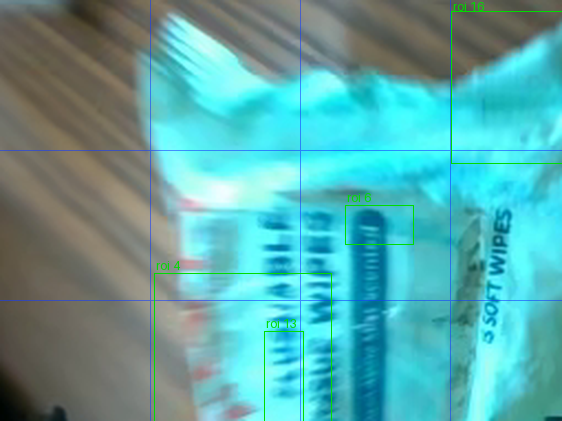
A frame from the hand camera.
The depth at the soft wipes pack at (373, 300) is 106 mm.
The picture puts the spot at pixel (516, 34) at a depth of 118 mm.
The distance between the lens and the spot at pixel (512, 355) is 107 mm.
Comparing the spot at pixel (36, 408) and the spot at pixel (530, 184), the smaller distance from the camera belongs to the spot at pixel (530, 184).
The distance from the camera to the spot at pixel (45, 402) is 270 mm.
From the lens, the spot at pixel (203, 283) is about 110 mm away.
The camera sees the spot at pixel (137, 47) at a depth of 174 mm.
